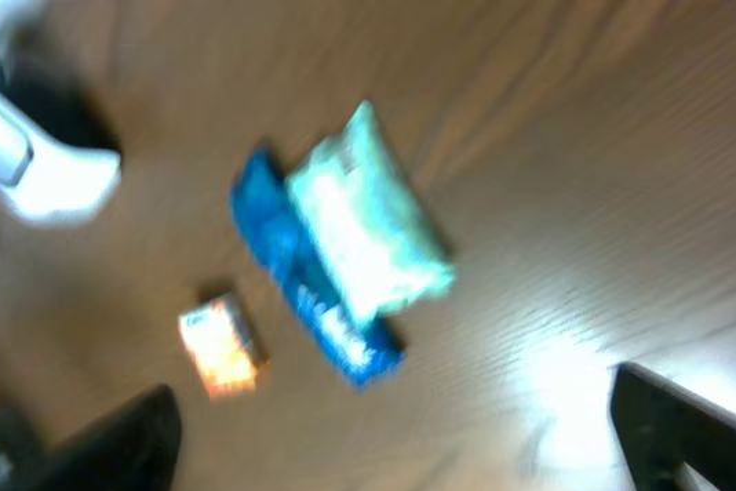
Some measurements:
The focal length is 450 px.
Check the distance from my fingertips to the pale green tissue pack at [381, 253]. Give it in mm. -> Around 199 millimeters
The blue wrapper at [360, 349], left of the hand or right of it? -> Left
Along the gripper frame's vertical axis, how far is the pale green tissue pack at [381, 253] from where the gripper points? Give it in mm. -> Down 54 millimeters
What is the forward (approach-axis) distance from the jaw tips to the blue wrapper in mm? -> Around 192 millimeters
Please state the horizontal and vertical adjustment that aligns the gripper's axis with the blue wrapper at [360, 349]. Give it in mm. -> Left 17 millimeters / down 131 millimeters
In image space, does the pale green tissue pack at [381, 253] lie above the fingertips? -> Yes
